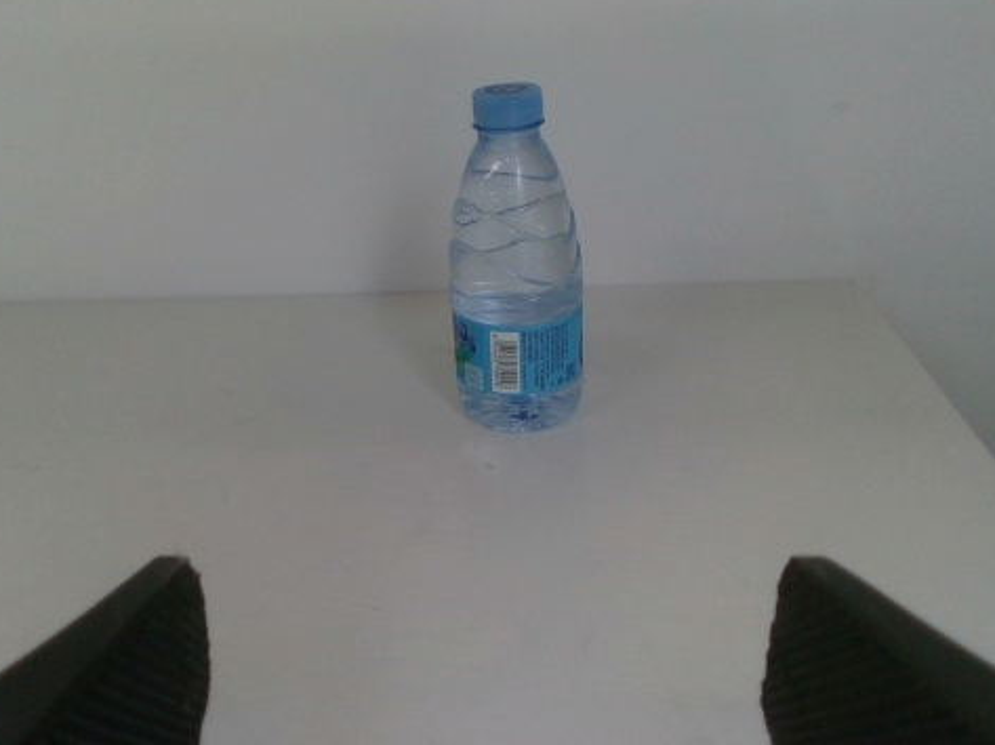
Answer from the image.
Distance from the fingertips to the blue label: 35 cm.
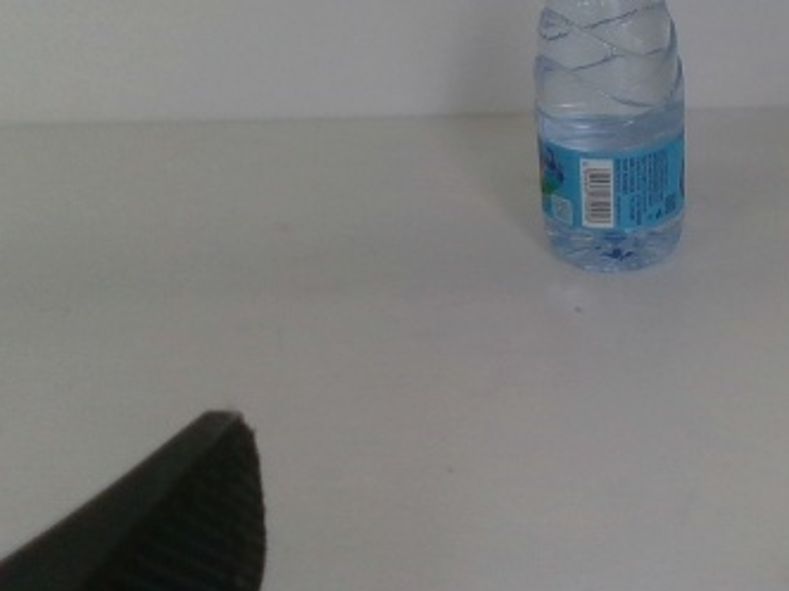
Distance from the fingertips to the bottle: 34 cm.
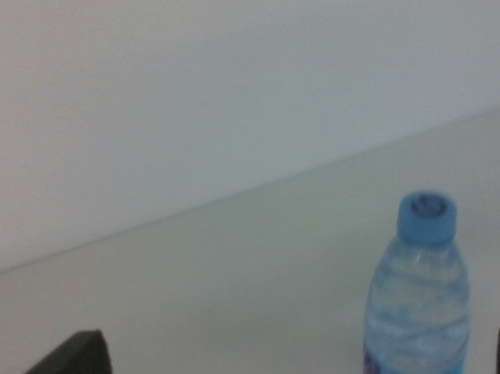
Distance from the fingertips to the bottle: 23 cm.
